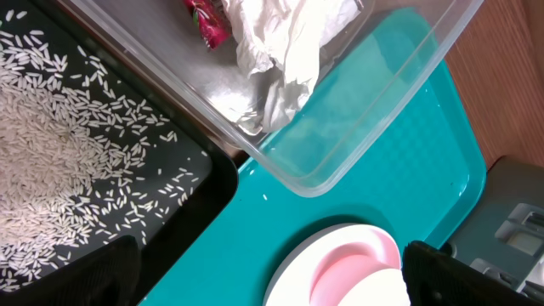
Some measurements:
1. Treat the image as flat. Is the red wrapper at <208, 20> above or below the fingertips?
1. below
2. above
2
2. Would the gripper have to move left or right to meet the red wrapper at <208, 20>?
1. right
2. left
2
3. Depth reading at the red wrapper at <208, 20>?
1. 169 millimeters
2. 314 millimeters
1
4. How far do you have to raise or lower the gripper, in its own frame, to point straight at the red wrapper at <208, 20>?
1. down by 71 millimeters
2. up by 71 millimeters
2
